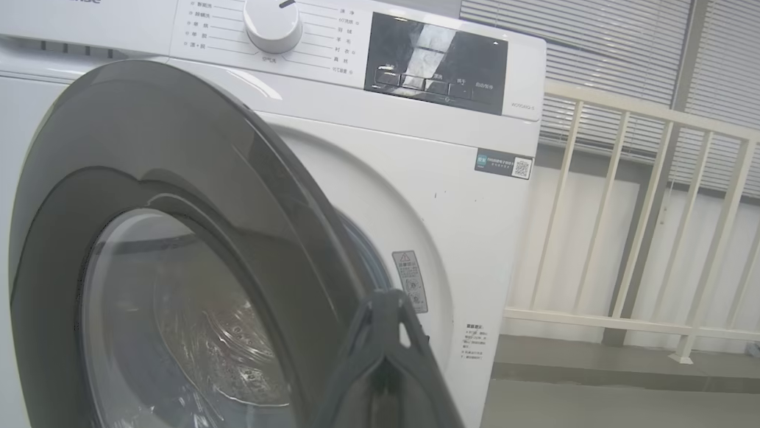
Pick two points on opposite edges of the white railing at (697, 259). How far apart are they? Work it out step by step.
Physical span ≈ 89.5 cm
Opposite edges: (675, 360), (727, 124)
Span in the image = √((727 − 675)² + (360 − 124)²) = 242 px
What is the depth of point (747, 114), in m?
1.226
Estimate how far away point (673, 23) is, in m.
1.153
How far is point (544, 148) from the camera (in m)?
1.205
